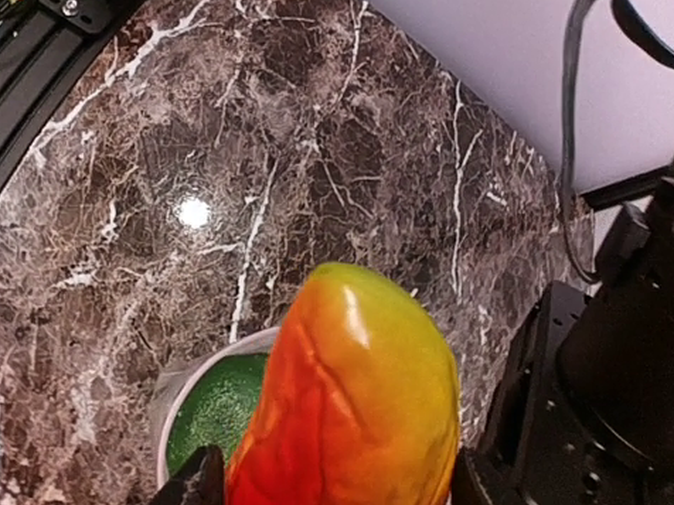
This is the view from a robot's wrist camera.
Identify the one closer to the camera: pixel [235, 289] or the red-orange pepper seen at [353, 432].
the red-orange pepper seen at [353, 432]
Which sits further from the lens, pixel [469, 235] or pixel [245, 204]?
pixel [469, 235]
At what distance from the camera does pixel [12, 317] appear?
roughly 27.6 centimeters
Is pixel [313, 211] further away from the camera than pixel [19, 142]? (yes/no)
yes
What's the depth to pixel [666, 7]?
roughly 43.0 centimeters
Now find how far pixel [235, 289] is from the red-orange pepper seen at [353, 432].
roughly 30.9 centimeters
